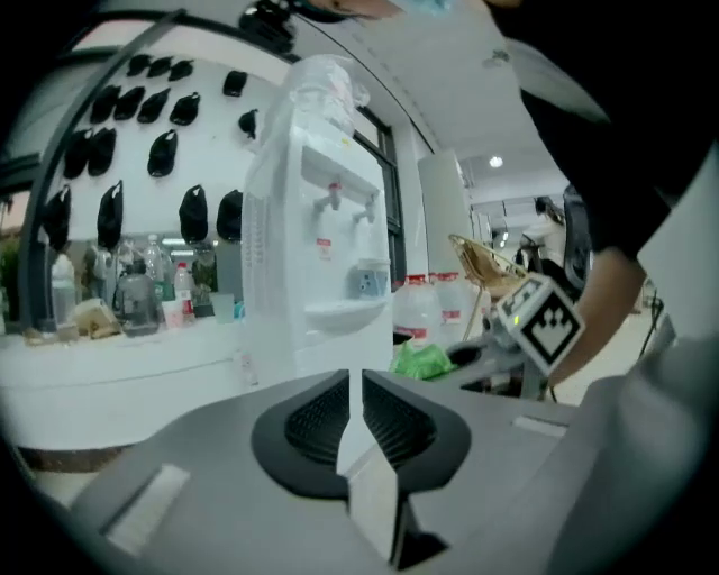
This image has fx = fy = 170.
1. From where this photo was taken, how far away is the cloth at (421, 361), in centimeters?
About 18.5 centimeters
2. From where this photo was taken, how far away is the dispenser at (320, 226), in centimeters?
About 31.2 centimeters
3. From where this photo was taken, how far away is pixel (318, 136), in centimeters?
About 25.4 centimeters
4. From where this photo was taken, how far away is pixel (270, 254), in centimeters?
About 25.8 centimeters
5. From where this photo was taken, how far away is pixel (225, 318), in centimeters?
About 48.4 centimeters
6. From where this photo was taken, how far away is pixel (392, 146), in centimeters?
About 176.4 centimeters
